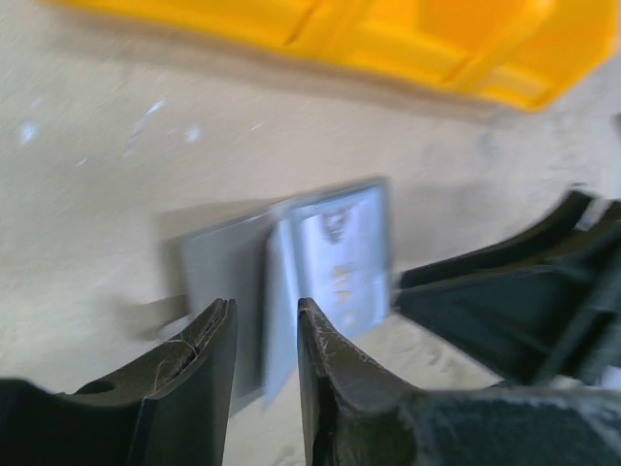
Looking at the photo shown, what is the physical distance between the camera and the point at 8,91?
0.155m

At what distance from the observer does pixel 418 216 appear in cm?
32.7

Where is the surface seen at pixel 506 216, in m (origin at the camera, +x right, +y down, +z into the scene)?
(0.189, -0.015, 0.412)

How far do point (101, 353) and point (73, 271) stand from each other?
43 millimetres

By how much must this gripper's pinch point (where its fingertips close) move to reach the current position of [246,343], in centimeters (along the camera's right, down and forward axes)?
(-2.2, 3.8, 9.6)

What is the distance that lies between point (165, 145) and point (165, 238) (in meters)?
0.045

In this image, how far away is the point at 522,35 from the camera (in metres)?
0.243

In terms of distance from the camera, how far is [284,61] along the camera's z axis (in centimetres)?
23.1

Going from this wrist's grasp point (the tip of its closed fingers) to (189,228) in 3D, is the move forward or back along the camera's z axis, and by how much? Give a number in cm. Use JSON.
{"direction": "forward", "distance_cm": 6.3}

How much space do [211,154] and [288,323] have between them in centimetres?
10.8

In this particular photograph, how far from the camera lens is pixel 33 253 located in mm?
168

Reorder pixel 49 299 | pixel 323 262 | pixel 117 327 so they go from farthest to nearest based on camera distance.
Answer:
pixel 323 262, pixel 117 327, pixel 49 299

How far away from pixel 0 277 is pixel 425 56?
0.784 feet

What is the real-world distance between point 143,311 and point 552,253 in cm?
20.1

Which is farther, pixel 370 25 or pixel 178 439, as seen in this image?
pixel 370 25

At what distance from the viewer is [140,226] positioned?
0.195 metres

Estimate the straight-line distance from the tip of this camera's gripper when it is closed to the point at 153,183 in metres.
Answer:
0.092

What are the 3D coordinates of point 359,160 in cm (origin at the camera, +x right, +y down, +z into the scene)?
(3.2, -4.8, 27.8)

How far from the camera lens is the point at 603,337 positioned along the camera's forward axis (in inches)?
7.81

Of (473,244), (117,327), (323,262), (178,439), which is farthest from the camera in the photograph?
(473,244)

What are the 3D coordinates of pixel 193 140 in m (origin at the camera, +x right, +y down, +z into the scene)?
(-0.059, -0.046, 0.205)

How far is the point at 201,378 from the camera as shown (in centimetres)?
8.3

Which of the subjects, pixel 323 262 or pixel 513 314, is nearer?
pixel 513 314

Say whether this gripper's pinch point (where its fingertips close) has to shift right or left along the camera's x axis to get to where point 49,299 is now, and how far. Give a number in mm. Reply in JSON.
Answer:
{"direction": "left", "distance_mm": 98}

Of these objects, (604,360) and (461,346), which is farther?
(461,346)

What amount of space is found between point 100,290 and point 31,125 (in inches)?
3.01

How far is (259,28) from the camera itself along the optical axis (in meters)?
0.183
